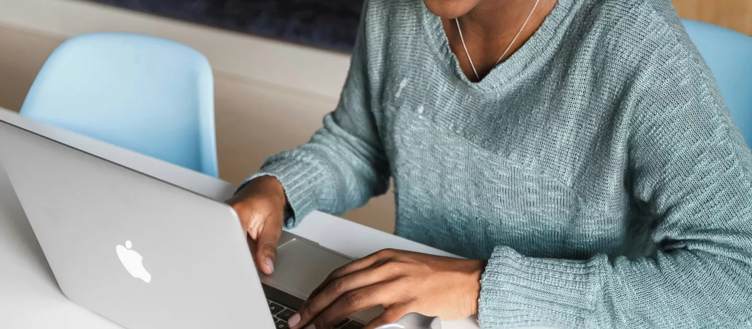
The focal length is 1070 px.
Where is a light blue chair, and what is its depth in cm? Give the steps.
Position in the image: (131, 96)
Opposite edges: (40, 70), (213, 120)
Apparent size = √((213 - 40)² + (120 - 70)²) = 180 px
True size ≈ 41.0 cm
Distance = focal length · true size / apparent size = 1070 · 41.0 / 180 = 243.7 cm
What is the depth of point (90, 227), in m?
1.47
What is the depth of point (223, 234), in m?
1.34
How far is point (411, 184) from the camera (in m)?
1.94
